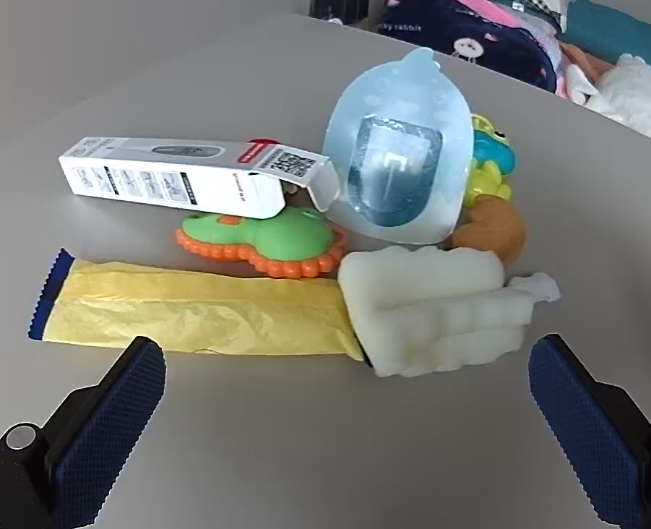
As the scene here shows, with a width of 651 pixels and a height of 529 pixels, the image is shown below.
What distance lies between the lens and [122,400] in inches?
3.44

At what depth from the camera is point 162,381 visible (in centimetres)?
10.9

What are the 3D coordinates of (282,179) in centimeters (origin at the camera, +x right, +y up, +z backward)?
(-1.7, 3.3, -17.4)

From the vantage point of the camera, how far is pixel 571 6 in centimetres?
145.8

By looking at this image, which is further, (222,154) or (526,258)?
(526,258)

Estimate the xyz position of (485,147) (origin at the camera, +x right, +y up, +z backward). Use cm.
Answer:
(10.1, 7.4, -26.3)

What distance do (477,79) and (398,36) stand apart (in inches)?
10.75

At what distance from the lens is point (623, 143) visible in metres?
0.360

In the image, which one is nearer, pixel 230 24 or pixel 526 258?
pixel 526 258

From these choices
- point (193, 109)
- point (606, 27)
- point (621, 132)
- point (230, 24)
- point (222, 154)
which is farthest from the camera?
point (606, 27)

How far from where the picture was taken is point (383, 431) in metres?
0.165

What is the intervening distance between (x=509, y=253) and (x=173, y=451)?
0.583 feet

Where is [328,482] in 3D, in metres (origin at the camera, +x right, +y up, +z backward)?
(0.000, -0.080, -0.150)

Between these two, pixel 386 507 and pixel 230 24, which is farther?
pixel 230 24

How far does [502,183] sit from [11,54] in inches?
14.01

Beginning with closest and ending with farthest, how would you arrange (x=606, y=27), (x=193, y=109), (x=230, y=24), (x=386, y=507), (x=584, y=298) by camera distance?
(x=386, y=507)
(x=584, y=298)
(x=193, y=109)
(x=230, y=24)
(x=606, y=27)

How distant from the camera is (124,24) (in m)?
0.314

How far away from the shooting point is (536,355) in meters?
0.101

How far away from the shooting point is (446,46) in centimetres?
59.0

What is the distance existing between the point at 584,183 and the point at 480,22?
1.404ft

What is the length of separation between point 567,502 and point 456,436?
0.058 meters

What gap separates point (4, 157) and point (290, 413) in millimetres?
279

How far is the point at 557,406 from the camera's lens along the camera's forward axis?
8.8cm
